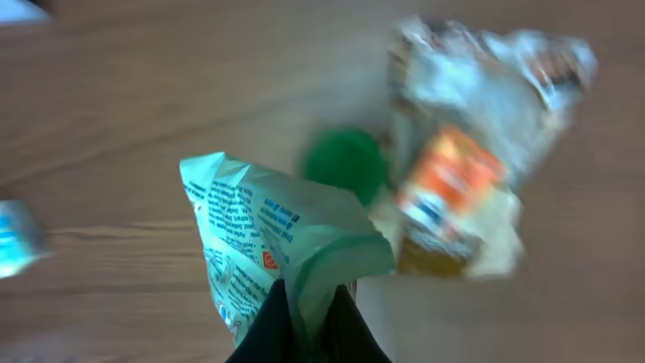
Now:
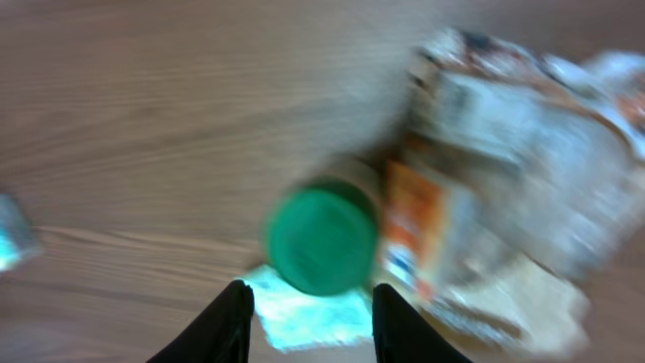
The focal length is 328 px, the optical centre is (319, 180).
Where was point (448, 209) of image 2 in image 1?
[429, 148]
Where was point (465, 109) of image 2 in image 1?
[432, 76]
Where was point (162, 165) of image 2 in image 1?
[182, 154]
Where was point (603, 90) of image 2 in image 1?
[519, 59]
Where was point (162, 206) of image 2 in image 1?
[181, 191]
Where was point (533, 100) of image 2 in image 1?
[477, 67]
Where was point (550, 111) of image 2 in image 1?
[489, 73]
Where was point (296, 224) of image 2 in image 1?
[321, 163]
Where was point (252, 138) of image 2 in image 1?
[264, 122]
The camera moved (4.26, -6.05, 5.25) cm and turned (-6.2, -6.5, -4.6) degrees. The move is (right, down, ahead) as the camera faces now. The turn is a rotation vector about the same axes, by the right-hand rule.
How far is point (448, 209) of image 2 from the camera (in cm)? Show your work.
In image 1: (429, 148)
Lens distortion: small
Corrected for the turn = (429, 148) rotated by (6.2, 6.5, 4.6) degrees = (478, 120)
Disparity in y = 120 - 209 = -89 px
Pixels from centre = 120 - 180 = -60 px
Depth = (focal length · move down - pixels from centre · move ahead) / disparity = (328 · (-6.05) - (-60) · 5.25) / (-89) = (-1984.4 - (-315)) / (-89) = -1669.4 / (-89) = 18.8 cm
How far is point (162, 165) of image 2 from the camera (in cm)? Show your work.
In image 1: (182, 154)
Lens distortion: small
Corrected for the turn = (182, 154) rotated by (6.2, 6.5, 4.6) degrees = (226, 110)
Disparity in x = 226 - 162 = 64 px
Pixels from centre = 226 - 319 = -93 px
Depth = (focal length · move right - pixels from centre · move ahead) / disparity = (328 · 4.26 - (-93) · 5.25) / 64 = (1397.28 - (-488.25)) / 64 = 1885.53 / 64 = 29.5 cm
